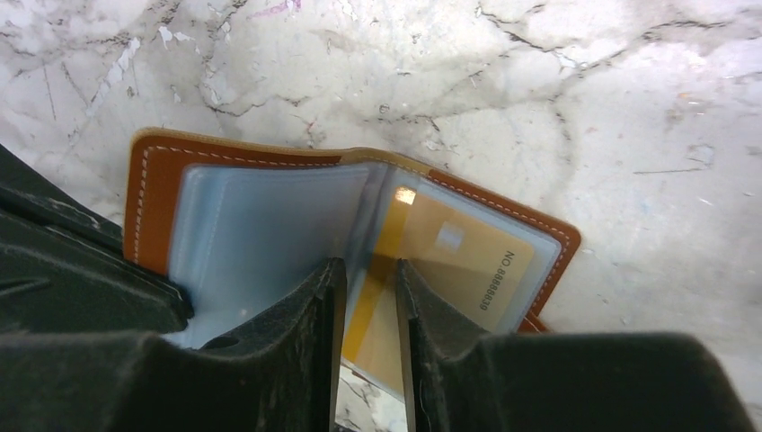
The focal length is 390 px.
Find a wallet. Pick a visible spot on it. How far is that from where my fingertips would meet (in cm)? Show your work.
Where the fingertips would meet: pixel (369, 268), depth ≈ 14.9 cm
Wallet: pixel (244, 211), depth ≈ 11.1 cm
Ahead = object depth - fingertip depth = 11.1 - 14.9 = -3.8 cm
Right of the fingertips ≈ -3.4 cm
Down from the fingertips ≈ -2.1 cm
Distance = √(ahead² + right² + down²) = √((-3.8)² + (-3.4)² + (-2.1)²) = 5.5 cm
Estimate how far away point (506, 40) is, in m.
0.127
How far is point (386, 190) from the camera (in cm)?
14.9
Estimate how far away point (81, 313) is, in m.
0.110
